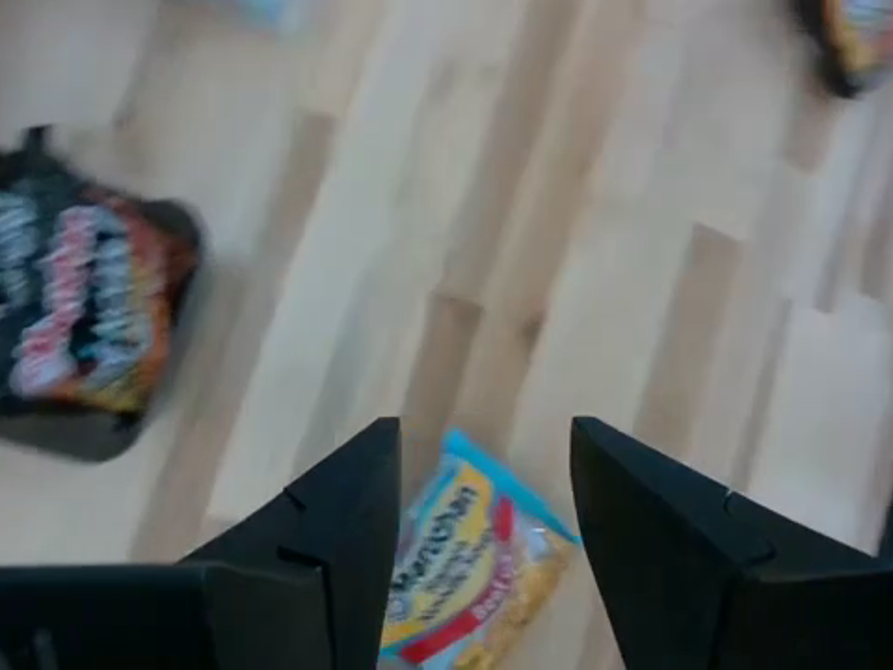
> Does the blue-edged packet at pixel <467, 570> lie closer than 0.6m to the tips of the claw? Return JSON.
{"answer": true}
